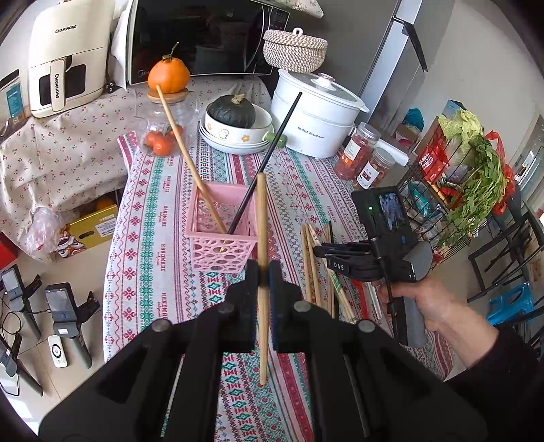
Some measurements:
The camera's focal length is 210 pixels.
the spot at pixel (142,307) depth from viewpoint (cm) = 21
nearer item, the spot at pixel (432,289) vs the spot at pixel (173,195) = spot at pixel (432,289)
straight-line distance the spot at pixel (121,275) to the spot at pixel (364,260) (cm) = 30
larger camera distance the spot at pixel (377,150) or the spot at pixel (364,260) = spot at pixel (377,150)
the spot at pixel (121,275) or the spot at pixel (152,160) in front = spot at pixel (121,275)
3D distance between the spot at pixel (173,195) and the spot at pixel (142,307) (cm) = 19
